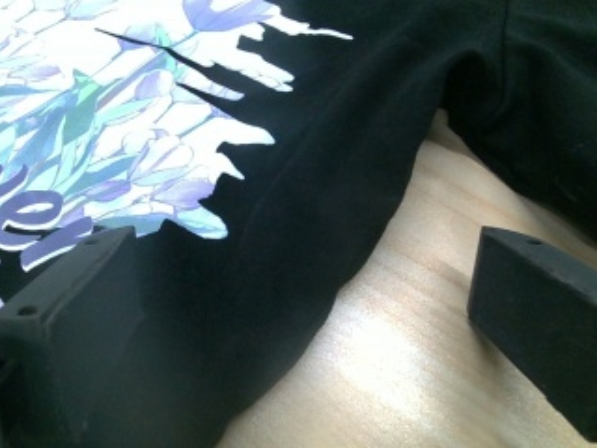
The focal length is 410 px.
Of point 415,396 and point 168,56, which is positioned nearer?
point 415,396

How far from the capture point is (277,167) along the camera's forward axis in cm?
11.6

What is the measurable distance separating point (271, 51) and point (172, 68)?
1.36 inches

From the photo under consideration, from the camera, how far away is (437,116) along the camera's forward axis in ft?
0.44

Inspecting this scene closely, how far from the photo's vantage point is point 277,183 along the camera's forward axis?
110mm

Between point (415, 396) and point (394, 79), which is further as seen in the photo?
point (394, 79)

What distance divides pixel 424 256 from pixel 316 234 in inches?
1.22

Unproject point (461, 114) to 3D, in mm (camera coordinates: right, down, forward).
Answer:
(49, -33, 125)

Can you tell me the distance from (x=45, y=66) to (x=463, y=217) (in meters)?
0.14

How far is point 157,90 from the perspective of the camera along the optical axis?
0.425ft

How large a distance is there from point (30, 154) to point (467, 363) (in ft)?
0.43

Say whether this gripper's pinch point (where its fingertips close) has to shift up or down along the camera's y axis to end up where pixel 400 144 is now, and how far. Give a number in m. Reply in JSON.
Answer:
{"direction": "up", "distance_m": 0.030}

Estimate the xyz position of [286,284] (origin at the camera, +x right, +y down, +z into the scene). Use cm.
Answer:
(-0.3, 1.5, 9.9)

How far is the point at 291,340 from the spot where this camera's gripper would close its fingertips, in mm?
25

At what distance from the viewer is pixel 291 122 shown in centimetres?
12.4

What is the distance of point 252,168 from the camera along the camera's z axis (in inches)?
4.54

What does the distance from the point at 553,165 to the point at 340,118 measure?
0.185 feet

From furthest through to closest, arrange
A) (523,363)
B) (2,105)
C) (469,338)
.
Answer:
(2,105) → (469,338) → (523,363)

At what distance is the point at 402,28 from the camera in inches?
4.98

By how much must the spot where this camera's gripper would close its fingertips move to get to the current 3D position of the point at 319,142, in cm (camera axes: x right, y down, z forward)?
(0.5, -3.1, 0.0)

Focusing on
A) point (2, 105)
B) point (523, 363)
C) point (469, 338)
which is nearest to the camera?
point (523, 363)

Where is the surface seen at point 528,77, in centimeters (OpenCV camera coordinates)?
(6.5, -4.2, 12.0)

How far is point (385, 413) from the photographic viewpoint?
0.302ft

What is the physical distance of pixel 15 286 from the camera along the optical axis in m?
0.10

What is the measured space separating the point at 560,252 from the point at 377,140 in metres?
0.05

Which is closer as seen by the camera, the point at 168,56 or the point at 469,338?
the point at 469,338

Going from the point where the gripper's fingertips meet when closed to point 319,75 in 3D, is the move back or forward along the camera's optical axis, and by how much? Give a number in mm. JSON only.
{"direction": "forward", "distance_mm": 21}
